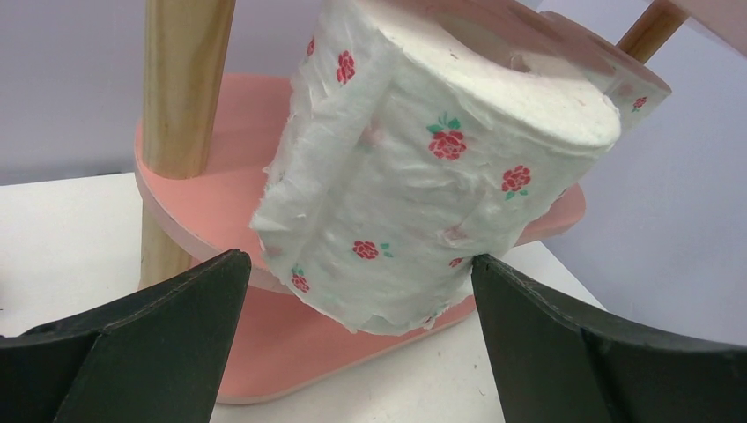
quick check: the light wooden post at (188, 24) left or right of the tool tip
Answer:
Left
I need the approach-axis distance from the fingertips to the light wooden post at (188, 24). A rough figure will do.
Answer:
0.06 m
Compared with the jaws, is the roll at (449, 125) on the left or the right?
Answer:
Right
